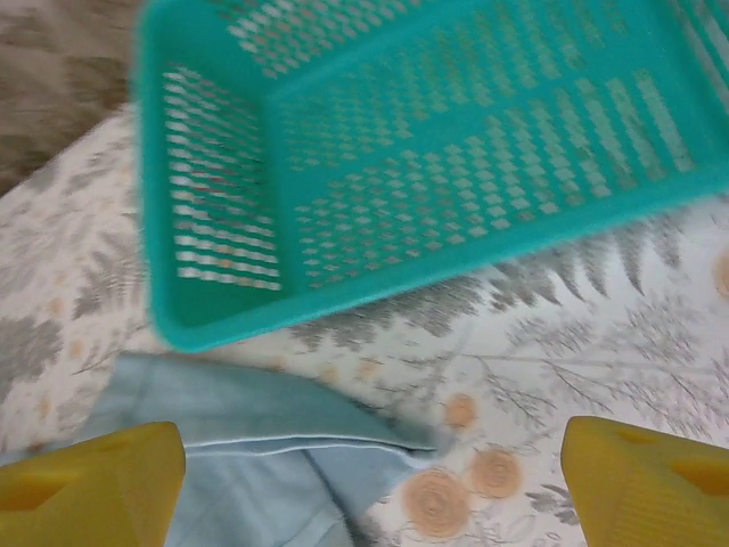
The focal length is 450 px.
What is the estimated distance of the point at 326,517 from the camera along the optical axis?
284 millimetres

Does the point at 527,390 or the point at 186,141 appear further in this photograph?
the point at 186,141

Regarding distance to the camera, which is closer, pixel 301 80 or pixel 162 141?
pixel 162 141

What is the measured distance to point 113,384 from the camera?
360 mm

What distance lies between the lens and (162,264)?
0.818 ft

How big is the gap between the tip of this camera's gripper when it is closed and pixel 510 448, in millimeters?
193

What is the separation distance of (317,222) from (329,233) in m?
0.014

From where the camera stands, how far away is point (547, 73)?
29.5 centimetres

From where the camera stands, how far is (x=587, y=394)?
0.246m

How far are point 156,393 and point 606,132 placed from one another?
1.184 ft

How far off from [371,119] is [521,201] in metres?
0.132

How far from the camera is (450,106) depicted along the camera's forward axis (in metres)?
0.317

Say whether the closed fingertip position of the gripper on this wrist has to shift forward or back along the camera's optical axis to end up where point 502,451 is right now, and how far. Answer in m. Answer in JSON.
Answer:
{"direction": "forward", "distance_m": 0.163}

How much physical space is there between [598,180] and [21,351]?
538 millimetres

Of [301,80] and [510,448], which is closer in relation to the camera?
[510,448]

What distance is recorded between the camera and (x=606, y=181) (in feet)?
0.875

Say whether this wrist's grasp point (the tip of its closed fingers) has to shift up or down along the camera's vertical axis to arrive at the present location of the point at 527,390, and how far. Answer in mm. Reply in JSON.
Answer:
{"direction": "down", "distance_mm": 33}

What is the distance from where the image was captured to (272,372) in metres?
0.323

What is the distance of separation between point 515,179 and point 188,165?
217mm

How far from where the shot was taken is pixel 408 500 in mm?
271

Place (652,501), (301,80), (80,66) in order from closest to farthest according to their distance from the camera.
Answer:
(652,501)
(301,80)
(80,66)

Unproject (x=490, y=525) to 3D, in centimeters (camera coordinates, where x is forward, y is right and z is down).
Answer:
(25.0, 7.0, 14.4)

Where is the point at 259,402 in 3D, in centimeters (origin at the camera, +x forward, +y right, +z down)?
(29.3, -7.2, 8.5)

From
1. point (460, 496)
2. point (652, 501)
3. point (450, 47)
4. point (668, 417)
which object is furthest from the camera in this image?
point (450, 47)

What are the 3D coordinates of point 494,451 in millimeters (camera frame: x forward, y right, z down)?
(258, 74, 104)

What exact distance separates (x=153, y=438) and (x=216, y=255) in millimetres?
220

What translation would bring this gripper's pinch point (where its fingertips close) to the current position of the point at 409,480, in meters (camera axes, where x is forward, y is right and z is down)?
(0.180, 0.025, 0.092)
